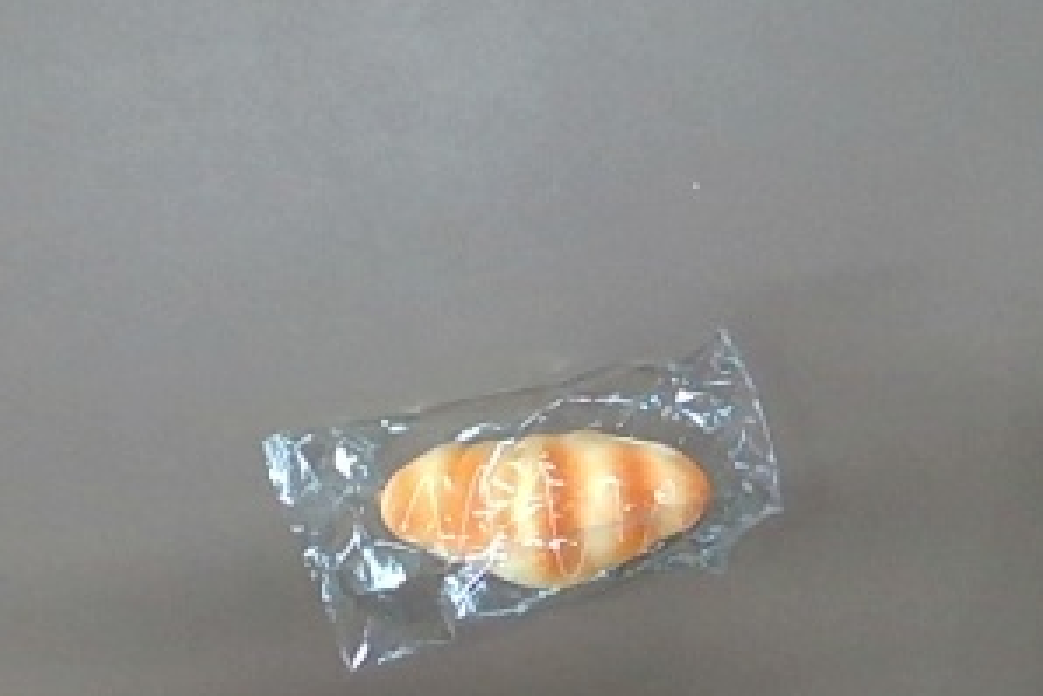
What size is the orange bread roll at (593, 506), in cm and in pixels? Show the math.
Actual size ≈ 13.4 cm
Endpoints: (389, 529), (709, 493)
Size in pixels = √((709 − 389)² + (529 − 493)²) = 322 px
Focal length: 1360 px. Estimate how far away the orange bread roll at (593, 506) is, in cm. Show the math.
Depth = focal length × actual size ÷ size in pixels = 1360 × 13.4 ÷ 322 = 56.6 cm
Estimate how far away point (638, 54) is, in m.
0.553
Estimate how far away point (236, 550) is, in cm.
58.2
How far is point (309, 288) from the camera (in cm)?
56.8
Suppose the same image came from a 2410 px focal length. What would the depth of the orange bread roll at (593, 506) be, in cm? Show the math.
Depth = focal length × actual size ÷ size in pixels = 2410 × 13.4 ÷ 322 = 100.3 cm
